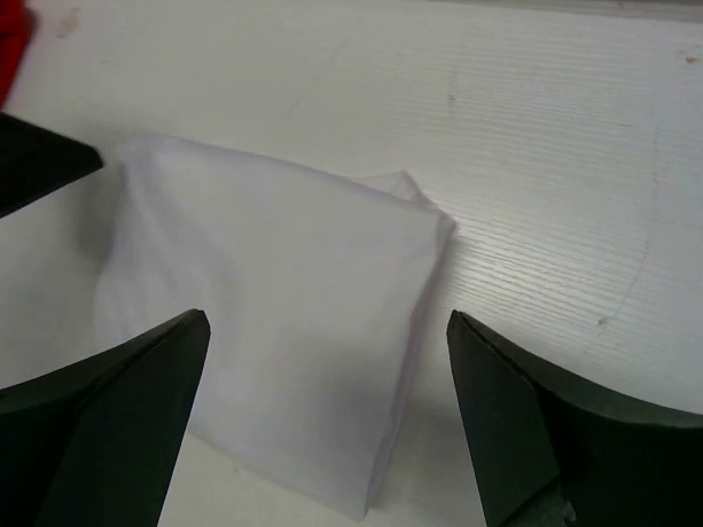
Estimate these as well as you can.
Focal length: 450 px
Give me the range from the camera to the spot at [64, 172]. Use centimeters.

The camera is 25.3 centimeters from the spot at [64, 172].

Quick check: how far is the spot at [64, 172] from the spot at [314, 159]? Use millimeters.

It comes to 156 millimeters.

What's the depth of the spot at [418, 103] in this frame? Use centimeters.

Looks like 30.4 centimeters.

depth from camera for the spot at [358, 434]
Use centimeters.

The depth is 29.0 centimeters.

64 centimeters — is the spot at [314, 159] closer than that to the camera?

yes

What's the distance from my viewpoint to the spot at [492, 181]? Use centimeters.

28.2 centimeters, roughly.

